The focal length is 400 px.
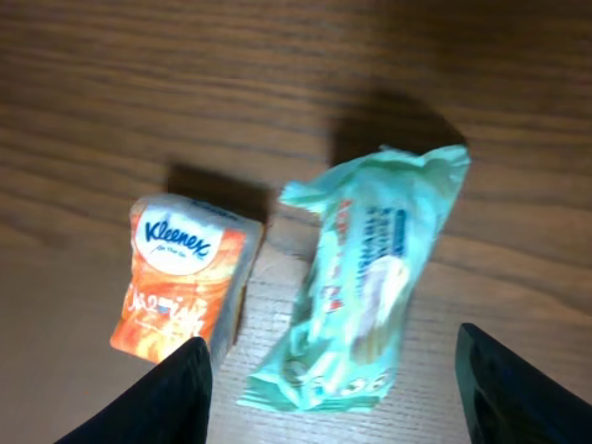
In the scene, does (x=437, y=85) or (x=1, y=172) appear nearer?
(x=437, y=85)

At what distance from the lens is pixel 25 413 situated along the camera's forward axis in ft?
0.807

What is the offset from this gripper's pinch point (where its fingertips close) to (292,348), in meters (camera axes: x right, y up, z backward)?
(-0.007, -0.014, -0.058)

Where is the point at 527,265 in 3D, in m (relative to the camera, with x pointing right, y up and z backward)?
(0.103, -0.020, -0.172)

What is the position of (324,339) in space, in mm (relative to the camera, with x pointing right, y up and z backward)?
(11, -43, -146)

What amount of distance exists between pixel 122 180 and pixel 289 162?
85 mm

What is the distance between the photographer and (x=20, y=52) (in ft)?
0.656

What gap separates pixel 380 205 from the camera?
0.457 ft

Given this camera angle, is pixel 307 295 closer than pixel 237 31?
Yes

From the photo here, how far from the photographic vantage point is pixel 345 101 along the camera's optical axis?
0.174 m

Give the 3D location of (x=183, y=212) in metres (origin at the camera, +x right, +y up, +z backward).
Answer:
(-0.048, 0.004, -0.175)

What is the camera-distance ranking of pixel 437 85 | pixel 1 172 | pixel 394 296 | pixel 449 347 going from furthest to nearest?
pixel 1 172, pixel 449 347, pixel 437 85, pixel 394 296

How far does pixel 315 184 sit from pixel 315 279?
0.035 meters

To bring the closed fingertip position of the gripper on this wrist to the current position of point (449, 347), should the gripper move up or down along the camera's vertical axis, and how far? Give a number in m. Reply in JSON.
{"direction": "down", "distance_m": 0.025}

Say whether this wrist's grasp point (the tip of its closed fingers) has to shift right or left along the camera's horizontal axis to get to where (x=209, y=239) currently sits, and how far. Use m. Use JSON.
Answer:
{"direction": "left", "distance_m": 0.042}

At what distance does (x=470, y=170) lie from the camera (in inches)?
6.65

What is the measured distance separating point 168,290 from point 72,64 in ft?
0.389

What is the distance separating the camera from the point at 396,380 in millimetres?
196

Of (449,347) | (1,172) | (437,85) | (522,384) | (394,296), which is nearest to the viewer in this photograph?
(522,384)

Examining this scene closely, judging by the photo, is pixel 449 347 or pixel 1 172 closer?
pixel 449 347

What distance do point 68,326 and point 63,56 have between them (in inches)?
5.53

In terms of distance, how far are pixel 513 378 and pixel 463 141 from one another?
12.3 centimetres

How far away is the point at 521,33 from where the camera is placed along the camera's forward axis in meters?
0.155

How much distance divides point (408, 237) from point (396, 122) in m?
0.058

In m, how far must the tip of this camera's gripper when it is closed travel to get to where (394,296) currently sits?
0.058

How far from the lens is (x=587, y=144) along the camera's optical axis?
0.517 ft

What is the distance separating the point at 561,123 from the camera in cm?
15.8
